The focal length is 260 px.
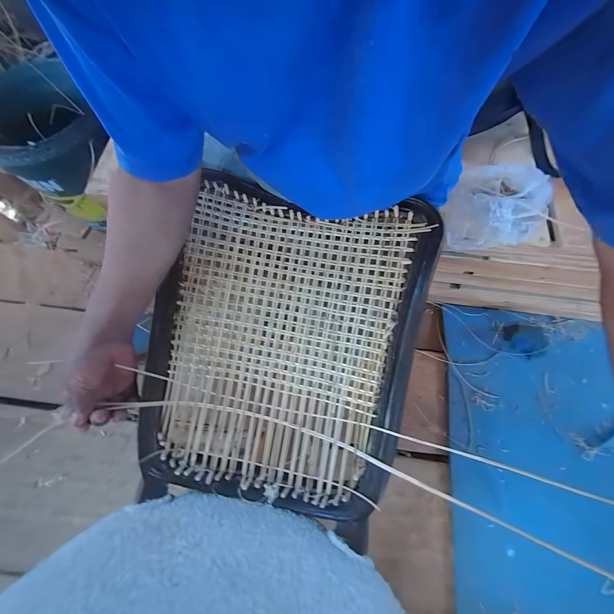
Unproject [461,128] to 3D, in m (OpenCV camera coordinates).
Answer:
(0.122, -0.140, 0.204)

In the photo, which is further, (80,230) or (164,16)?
(80,230)

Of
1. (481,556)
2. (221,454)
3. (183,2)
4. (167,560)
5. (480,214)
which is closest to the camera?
(183,2)

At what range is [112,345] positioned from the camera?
319 millimetres

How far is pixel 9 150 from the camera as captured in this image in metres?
0.542

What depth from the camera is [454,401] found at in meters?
0.654

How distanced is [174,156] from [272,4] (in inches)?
6.78

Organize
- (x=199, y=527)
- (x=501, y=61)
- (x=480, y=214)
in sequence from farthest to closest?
(x=480, y=214) → (x=199, y=527) → (x=501, y=61)

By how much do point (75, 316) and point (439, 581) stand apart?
113.7 cm

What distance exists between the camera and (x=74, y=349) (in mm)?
703

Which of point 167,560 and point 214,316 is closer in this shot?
point 167,560

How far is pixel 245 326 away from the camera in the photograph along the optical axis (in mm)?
394

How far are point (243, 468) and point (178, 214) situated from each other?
1.227ft

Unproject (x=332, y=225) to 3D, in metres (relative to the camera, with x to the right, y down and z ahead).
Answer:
(0.040, -0.125, 0.397)

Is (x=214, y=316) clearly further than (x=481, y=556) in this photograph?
No

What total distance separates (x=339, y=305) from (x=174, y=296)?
24.3cm

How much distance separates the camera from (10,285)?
31.52 inches

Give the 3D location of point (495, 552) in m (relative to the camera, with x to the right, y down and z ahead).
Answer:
(0.400, 0.522, 0.548)

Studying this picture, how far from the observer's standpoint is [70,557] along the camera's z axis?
0.902 feet

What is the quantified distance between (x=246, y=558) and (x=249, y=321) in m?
0.281

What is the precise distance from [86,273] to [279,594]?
3.210ft

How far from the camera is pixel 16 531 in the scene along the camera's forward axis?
543 millimetres

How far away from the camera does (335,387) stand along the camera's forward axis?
0.376m
